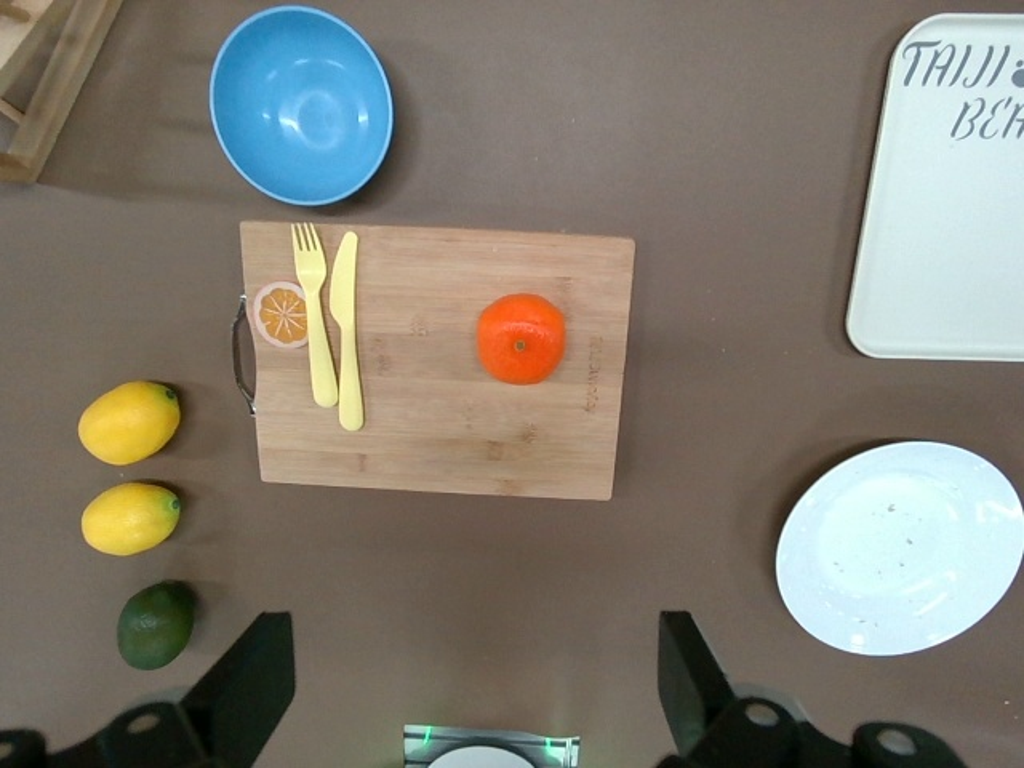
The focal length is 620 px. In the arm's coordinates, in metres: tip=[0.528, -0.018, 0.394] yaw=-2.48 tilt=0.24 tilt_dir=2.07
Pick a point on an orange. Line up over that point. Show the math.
Orange: pixel (520, 336)
Where the gripper would land: (519, 337)
Error right in the picture ≈ 0.001 m
Error up in the picture ≈ 0.000 m
Picture right, in the arm's axes = (cos(yaw), sin(yaw)) = (cos(-2.48), sin(-2.48)) = (-0.789, -0.614)
Picture up, in the arm's axes = (-sin(yaw), cos(yaw)) = (0.614, -0.789)
Move = error right * picture right + error up * picture up = 0.001 * (-0.789, -0.614) + 0.000 * (0.614, -0.789) = (-0.001, -0.001) m
Target = tip + move = (0.528, -0.018) + (-0.001, -0.001) = (0.527, -0.019) m
Distance to move = sqrt((-0.001)^2 + (-0.001)^2) = 0.001 m
Lined up before moving (within 0.02 m)? 0.001 < 0.02, so yes
